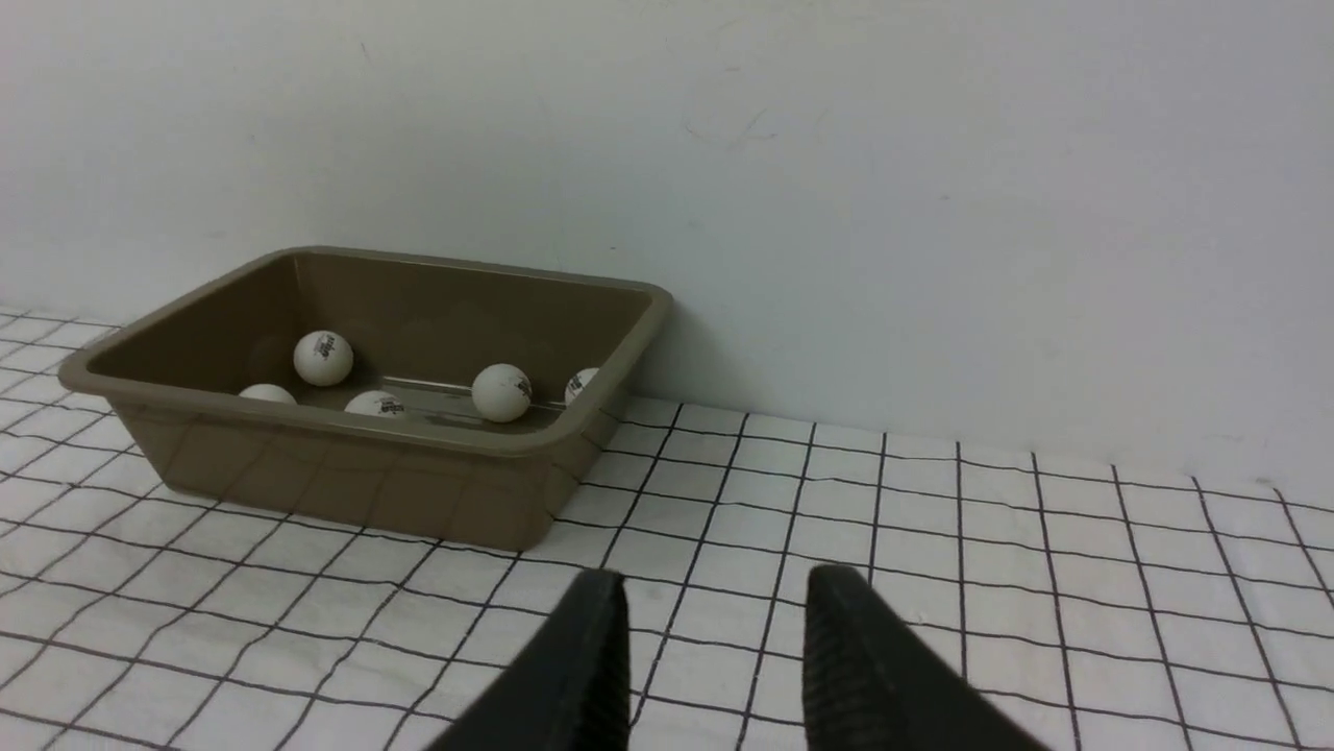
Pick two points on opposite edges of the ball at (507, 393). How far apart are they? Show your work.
Physical size ~ 3.9 cm
Endpoints: (472, 393), (532, 393)
Size in pixels = 532 - 472 = 60 px
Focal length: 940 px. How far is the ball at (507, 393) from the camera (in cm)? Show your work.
Distance = focal length * physical size / size in pixels = 940 * 3.9 / 60 = 61.1 cm
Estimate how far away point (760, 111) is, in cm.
56.6
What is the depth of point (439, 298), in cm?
65.7
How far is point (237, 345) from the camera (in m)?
0.623
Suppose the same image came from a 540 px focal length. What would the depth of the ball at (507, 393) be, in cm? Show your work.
Distance = focal length * physical size / size in pixels = 540 * 3.9 / 60 = 35.1 cm
